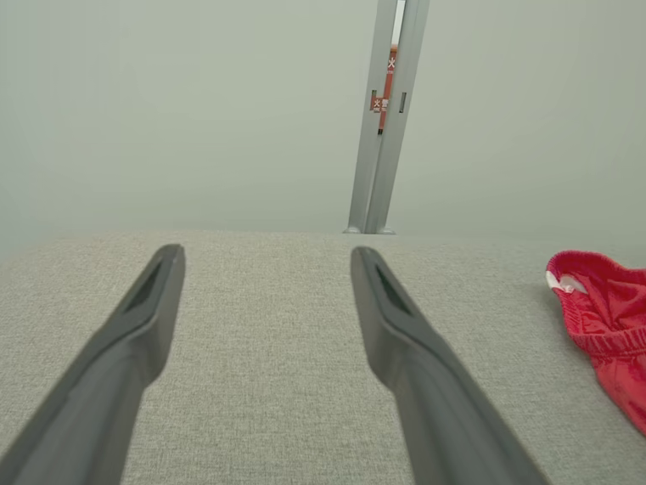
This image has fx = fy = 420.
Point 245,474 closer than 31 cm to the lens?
yes
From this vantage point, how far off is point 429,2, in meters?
0.685 m.
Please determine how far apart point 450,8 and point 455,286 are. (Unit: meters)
Somewhere around 0.510 m.
